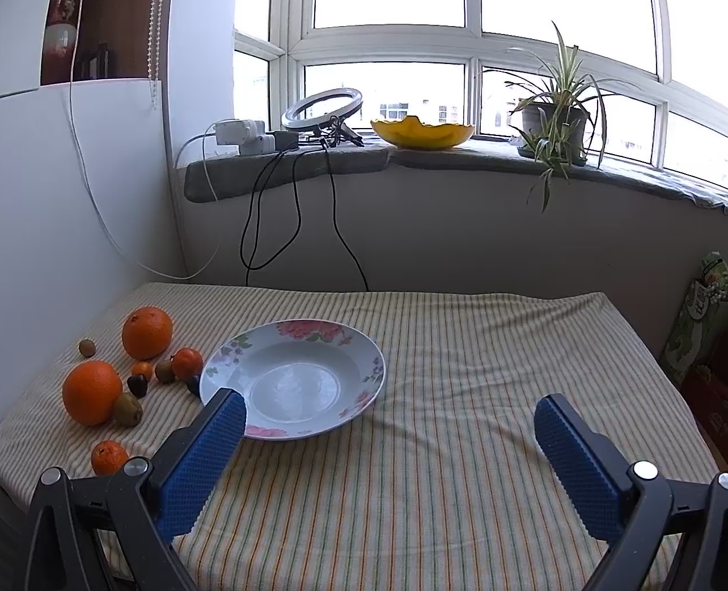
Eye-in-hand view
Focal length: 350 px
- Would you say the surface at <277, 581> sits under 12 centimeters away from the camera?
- no
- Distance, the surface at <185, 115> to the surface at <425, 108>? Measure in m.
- 0.919 meters
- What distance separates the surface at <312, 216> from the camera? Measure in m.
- Maybe 0.621 meters.
